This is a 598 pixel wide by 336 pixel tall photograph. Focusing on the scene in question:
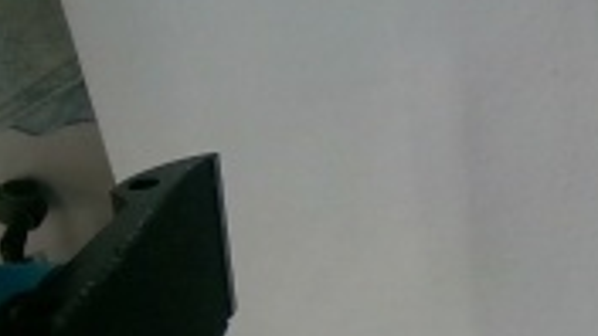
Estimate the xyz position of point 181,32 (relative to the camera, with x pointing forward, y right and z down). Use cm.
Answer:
(22.9, -3.3, -4.1)

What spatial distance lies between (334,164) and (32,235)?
88.2 centimetres

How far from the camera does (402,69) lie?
22.2cm

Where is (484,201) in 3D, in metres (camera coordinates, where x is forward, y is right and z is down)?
(0.234, 0.060, 0.011)

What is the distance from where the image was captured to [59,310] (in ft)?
0.239

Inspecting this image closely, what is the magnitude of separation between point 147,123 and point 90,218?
0.814 metres

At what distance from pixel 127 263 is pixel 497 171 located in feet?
0.546

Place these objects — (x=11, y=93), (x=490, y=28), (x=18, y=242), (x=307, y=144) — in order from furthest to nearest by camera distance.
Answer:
(x=18, y=242)
(x=11, y=93)
(x=307, y=144)
(x=490, y=28)

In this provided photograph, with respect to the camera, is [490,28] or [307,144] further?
[307,144]

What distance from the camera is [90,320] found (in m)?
0.076

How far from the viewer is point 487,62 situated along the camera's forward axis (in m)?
0.217

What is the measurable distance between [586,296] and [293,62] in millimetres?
125

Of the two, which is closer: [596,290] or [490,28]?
[490,28]

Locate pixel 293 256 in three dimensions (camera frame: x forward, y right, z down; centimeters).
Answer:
(25.2, -0.1, 2.9)

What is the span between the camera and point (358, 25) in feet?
0.720

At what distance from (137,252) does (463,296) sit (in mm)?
181

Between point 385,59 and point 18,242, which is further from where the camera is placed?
point 18,242

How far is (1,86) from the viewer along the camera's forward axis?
35.7 cm

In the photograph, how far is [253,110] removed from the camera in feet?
0.770

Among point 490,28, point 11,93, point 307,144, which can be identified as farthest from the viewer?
point 11,93

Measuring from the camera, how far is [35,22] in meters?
0.335

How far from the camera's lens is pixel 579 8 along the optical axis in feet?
0.677

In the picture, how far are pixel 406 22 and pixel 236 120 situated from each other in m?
0.061
